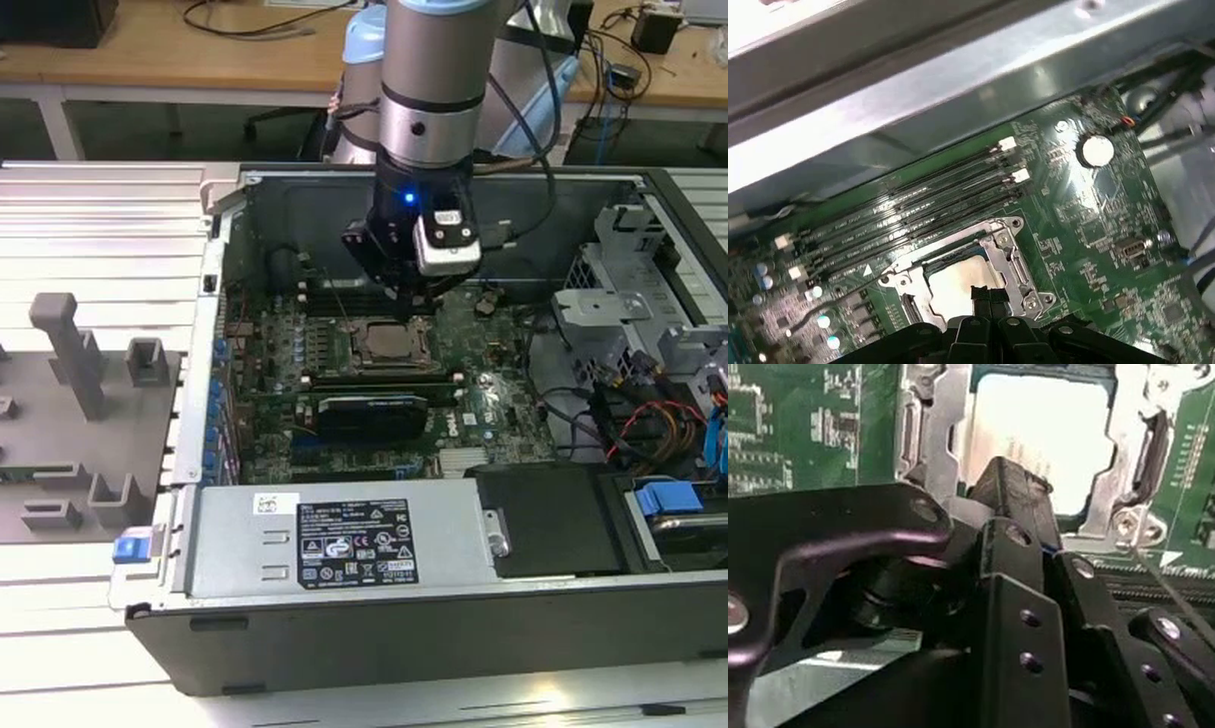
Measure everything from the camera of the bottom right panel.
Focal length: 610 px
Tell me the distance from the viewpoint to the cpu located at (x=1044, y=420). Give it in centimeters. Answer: around 18.2 cm
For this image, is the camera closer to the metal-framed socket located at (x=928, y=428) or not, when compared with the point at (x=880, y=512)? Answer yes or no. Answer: no
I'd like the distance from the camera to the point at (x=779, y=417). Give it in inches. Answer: around 7.5 in
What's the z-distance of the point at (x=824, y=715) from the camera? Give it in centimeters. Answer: around 7.0 cm
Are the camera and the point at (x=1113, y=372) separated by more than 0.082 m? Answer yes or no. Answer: yes
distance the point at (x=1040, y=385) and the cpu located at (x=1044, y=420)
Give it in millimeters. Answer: around 11 mm
